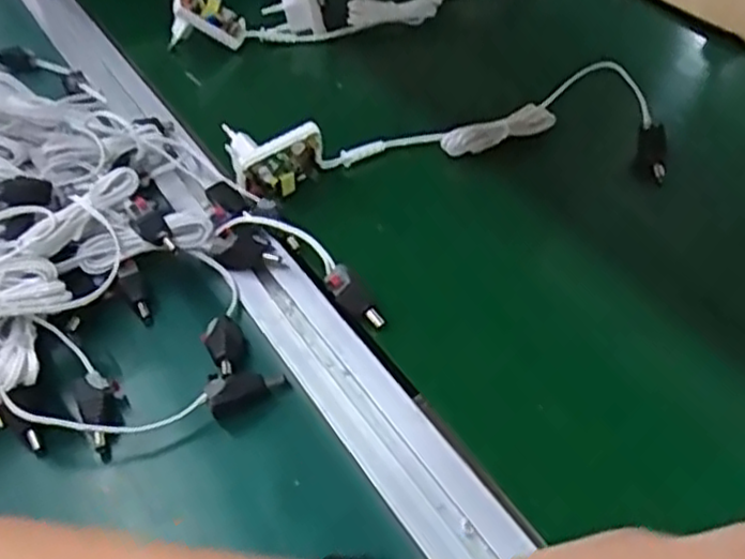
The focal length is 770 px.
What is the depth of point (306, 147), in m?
0.482
